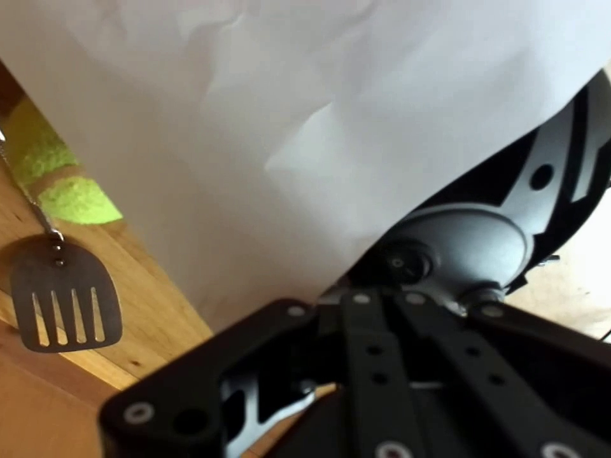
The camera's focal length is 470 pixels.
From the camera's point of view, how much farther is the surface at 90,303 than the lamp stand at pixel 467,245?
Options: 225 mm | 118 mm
118 mm

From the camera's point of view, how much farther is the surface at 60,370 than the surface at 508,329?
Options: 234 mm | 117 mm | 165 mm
234 mm

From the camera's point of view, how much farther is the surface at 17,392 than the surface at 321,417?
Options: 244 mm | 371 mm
244 mm

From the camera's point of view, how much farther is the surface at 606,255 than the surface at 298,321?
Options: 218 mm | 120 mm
218 mm

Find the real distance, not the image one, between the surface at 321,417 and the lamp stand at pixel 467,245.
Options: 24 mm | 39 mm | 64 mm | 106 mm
106 mm

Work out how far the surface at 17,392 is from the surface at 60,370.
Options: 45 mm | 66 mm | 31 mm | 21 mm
31 mm

